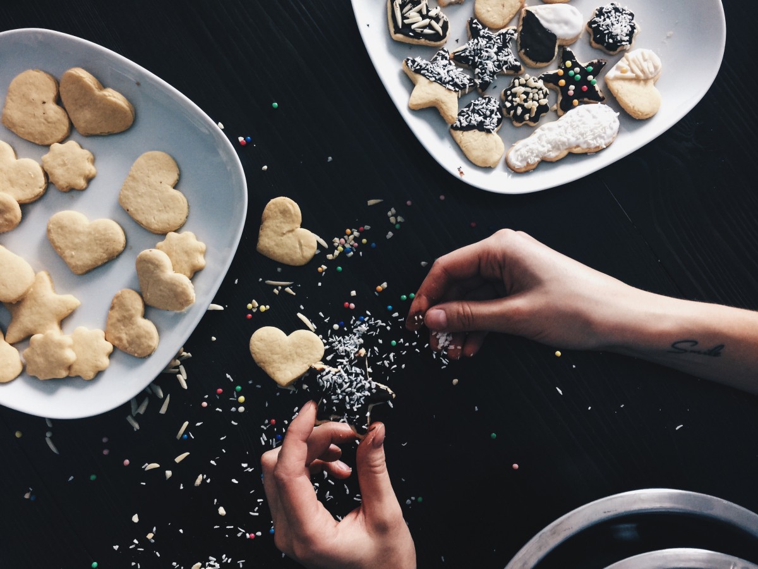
<question>Tell me how far into the scene the star cookie with black icing at (x=346, y=392) sits, measured from the camera. Answer in millimetres. Return JSON.</question>
<answer>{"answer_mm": 389}</answer>
<question>Depth estimate for the cookie with white icing at (x=566, y=137), please. Answer in millimetres. Return JSON.</question>
<answer>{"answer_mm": 376}</answer>
<question>Find the distance between the cookie with coconut flakes at (x=436, y=84) and the camera. Answer in millimetres. Return JSON.</question>
<answer>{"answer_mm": 378}</answer>
<question>Let me know the depth of the spot at pixel (x=265, y=374). Answer in millimetres. Return JSON.</question>
<answer>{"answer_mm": 392}</answer>
<question>Not the pixel distance, the real one: how far is the cookie with white icing at (x=566, y=137) from the star cookie with black icing at (x=346, y=392) in millimetres? Return JSON.</question>
<answer>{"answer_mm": 215}</answer>
<question>If I drew a straight line from the cookie with coconut flakes at (x=436, y=84) to the spot at pixel (x=39, y=75), how long would it be in millimetres? Return JSON.</question>
<answer>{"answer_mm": 247}</answer>
<question>What distance is the spot at pixel (x=681, y=83) from the camera at in millimetres? Return JSON.</question>
<answer>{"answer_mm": 392}</answer>
<question>Give the depth of the spot at pixel (x=39, y=75) relative to the camera. Answer in millimetres. Return JSON.</question>
<answer>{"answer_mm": 369}</answer>
